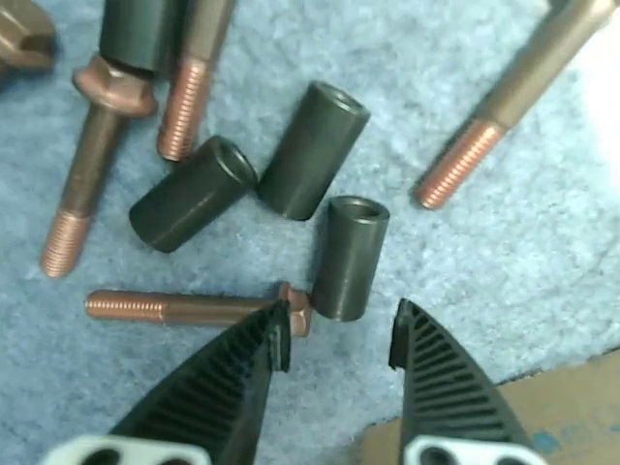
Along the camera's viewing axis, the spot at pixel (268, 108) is 12.1cm out.
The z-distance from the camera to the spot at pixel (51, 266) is 13.7cm.
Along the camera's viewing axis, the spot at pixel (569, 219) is 13.2cm out.
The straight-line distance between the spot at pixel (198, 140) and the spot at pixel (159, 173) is 1.6cm.
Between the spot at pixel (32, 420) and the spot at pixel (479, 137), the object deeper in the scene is the spot at pixel (32, 420).
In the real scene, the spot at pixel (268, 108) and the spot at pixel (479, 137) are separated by 5.7cm, point to point.
